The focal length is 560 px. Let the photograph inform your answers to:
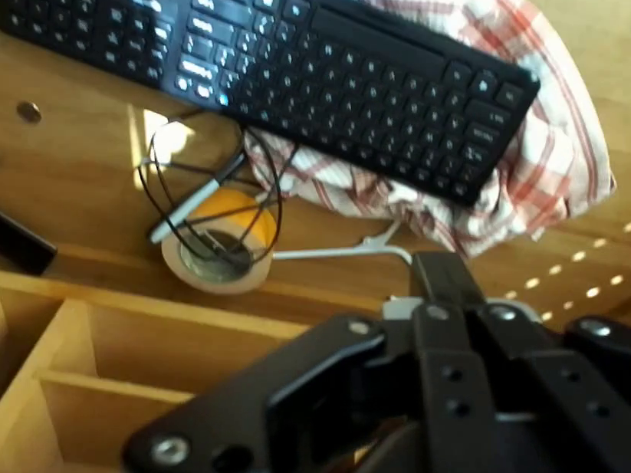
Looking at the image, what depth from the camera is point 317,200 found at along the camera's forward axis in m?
0.571

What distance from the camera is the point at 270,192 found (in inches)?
22.32

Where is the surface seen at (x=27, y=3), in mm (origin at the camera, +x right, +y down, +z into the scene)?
(-237, -192, 469)

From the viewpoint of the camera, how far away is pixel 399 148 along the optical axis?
49.9cm

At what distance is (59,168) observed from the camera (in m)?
0.599

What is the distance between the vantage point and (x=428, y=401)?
9.1cm

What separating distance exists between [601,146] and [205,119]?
0.361 m

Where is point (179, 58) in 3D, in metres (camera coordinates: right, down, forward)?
(-0.114, -0.150, 0.477)

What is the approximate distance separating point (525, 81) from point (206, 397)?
436 millimetres

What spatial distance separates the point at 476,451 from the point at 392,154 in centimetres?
44.2

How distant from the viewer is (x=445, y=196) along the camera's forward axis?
517 millimetres

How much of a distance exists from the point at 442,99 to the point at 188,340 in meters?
0.315

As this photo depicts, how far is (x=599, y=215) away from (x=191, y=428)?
575mm

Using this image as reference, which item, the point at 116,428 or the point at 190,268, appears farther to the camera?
the point at 190,268

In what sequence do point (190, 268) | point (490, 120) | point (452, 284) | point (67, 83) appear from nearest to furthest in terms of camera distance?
1. point (452, 284)
2. point (490, 120)
3. point (67, 83)
4. point (190, 268)

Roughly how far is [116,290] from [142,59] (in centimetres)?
33.1

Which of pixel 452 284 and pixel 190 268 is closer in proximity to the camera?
pixel 452 284

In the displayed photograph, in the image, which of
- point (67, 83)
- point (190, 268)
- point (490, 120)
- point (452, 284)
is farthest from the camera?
point (190, 268)

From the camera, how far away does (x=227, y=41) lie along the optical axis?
46.2 cm

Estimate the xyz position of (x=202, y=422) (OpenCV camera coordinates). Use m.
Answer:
(-0.018, 0.030, 0.092)

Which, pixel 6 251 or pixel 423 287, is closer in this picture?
pixel 423 287

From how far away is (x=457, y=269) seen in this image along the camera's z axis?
154mm

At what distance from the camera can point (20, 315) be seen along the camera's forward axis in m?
0.542
